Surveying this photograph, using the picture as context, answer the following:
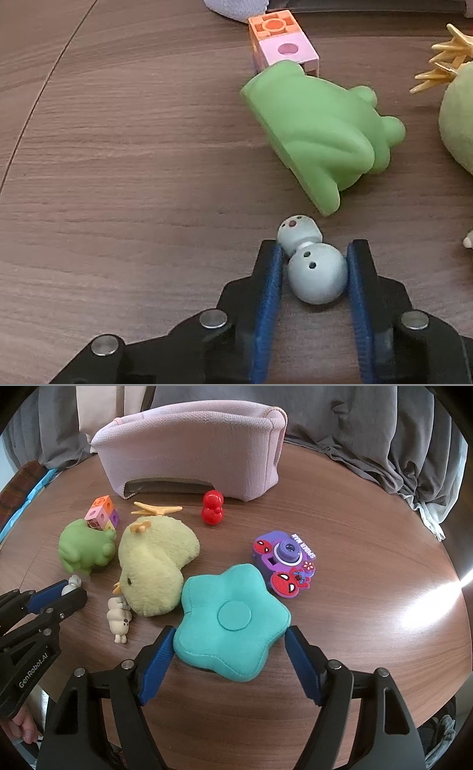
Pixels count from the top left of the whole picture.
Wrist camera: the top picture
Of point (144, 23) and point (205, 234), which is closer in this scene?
point (205, 234)

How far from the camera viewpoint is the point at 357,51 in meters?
0.183

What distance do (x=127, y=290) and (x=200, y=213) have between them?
4.4 centimetres

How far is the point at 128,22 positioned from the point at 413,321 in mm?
260

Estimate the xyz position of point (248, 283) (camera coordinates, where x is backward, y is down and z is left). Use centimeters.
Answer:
(-10.3, 2.6, -0.3)

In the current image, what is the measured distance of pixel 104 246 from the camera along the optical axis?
5.84 inches

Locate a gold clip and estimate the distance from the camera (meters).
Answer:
(452, 57), 0.127 meters

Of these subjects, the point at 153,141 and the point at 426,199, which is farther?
the point at 153,141

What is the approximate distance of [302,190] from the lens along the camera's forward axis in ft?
0.475

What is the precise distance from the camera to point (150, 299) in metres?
0.133

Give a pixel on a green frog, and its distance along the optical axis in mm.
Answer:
(318,132), 97 mm

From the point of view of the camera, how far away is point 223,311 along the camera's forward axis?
3.50 inches

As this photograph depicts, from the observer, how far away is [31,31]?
272 mm

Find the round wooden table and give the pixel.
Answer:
(79, 162)

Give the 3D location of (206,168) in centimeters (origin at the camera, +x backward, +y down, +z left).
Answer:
(-15.9, -1.0, 1.3)

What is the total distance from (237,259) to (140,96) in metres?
0.110

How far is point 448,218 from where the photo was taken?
0.125m

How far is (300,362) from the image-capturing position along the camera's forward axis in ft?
0.366

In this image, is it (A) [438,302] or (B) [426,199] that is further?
(B) [426,199]

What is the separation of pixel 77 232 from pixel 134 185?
0.116ft
